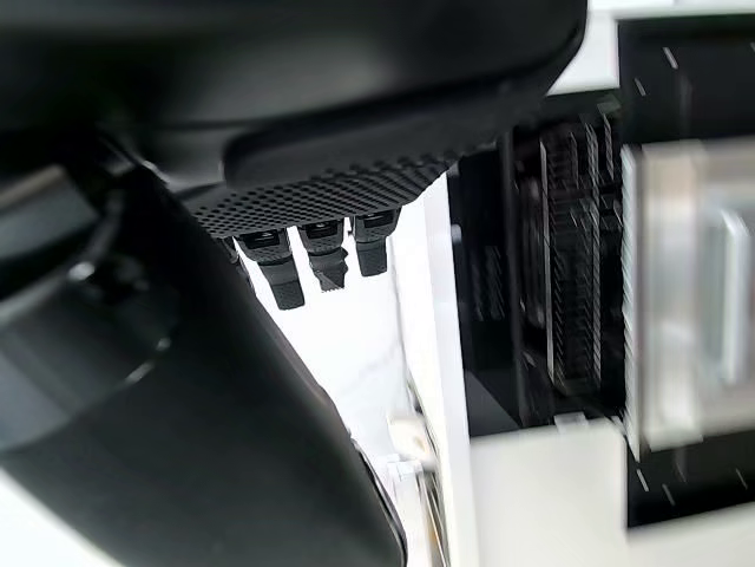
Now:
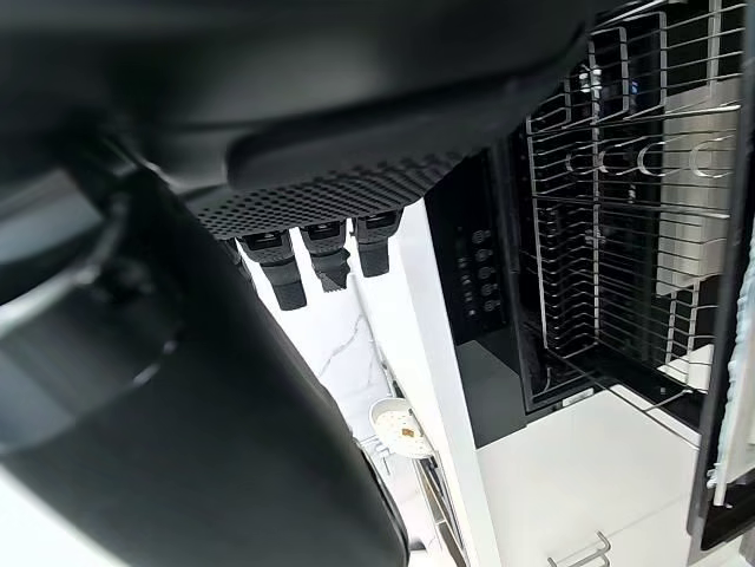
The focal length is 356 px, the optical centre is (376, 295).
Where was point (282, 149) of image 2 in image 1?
on the gripper
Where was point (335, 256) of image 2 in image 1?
on the gripper
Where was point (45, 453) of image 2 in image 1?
on the gripper
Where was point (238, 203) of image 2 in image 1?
on the gripper
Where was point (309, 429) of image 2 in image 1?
on the gripper
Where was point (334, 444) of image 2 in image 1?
on the gripper
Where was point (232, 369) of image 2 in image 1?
on the gripper
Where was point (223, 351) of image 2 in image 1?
on the gripper
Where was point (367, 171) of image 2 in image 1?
on the gripper
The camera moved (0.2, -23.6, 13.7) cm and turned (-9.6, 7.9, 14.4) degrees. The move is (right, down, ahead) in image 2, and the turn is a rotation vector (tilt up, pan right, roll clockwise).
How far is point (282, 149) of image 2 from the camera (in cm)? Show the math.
Same point in image 1: it moves with the camera, so can't triangulate
Depth by eye ≈ 5.3 cm
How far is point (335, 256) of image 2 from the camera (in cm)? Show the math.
Same point in image 1: it moves with the camera, so can't triangulate
Depth by eye ≈ 14.7 cm
